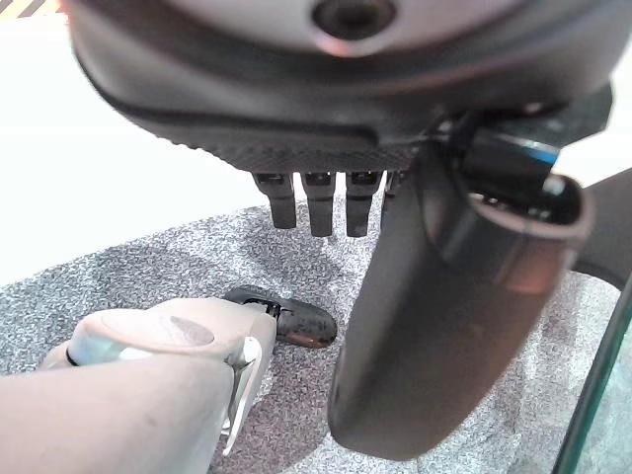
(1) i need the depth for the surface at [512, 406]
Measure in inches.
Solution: about 21.7in
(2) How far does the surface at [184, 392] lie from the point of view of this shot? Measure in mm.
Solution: about 131mm
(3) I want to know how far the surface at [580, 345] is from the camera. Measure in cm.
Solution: about 58.7cm
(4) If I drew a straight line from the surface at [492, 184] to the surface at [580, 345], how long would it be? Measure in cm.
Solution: about 73.2cm
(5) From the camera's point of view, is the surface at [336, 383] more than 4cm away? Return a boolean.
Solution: true
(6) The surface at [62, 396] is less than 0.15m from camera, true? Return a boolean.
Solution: true
